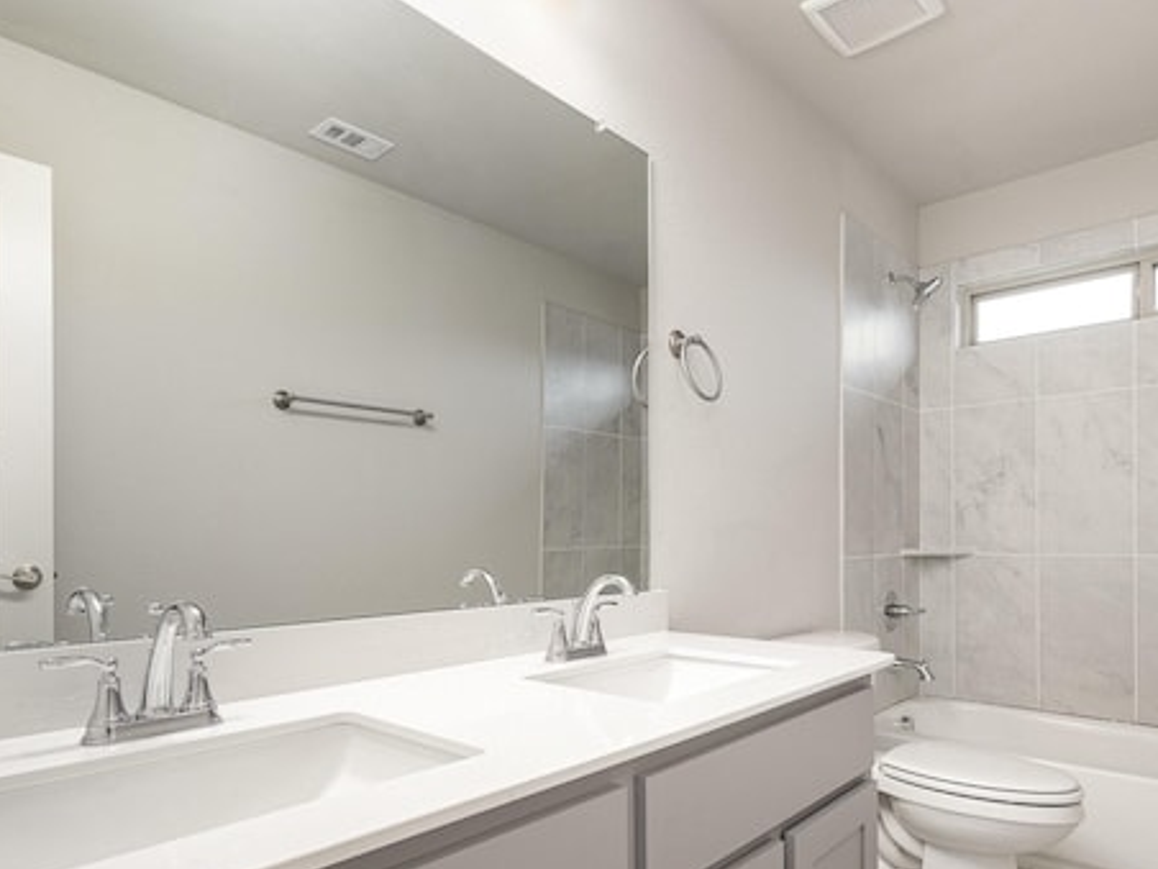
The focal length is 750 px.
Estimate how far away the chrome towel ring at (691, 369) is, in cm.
196.9
